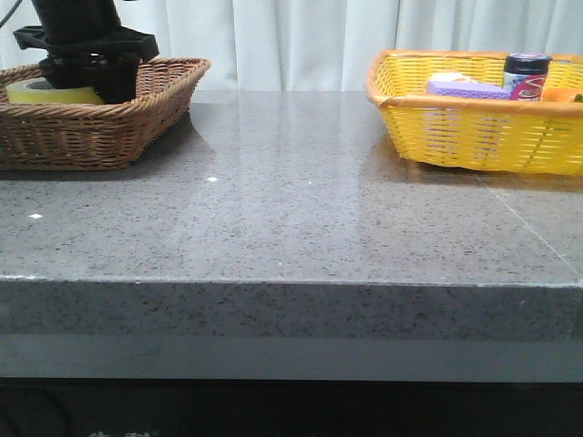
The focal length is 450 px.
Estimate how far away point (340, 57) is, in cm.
82.8
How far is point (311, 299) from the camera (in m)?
0.25
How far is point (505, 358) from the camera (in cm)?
29.4
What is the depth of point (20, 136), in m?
0.38
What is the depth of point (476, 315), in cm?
25.5
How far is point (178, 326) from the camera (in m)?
0.26
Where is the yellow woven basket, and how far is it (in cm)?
(467, 133), 35.9 cm
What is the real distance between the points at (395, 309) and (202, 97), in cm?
68.8
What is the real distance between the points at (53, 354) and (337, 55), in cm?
70.6
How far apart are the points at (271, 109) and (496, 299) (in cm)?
66.5
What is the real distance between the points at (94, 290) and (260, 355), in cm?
11.2
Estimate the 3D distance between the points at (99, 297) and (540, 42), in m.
0.89
